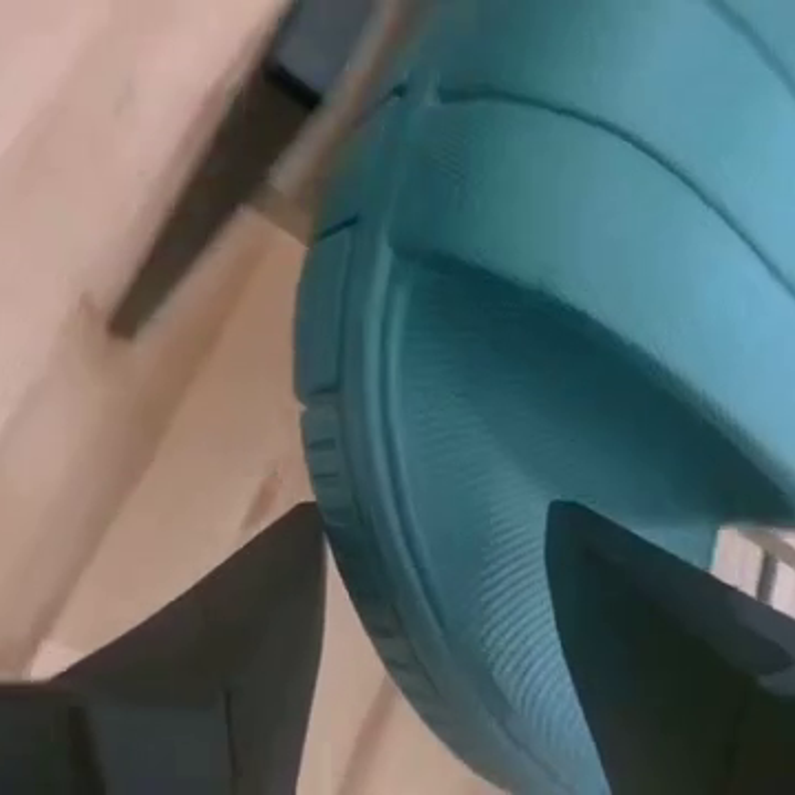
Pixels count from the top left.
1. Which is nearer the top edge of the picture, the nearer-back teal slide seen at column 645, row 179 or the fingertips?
the nearer-back teal slide seen at column 645, row 179
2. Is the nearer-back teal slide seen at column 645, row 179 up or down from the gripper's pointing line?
up
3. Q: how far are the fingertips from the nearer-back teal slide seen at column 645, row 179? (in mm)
64 mm
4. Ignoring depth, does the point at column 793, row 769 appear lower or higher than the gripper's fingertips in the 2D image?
lower
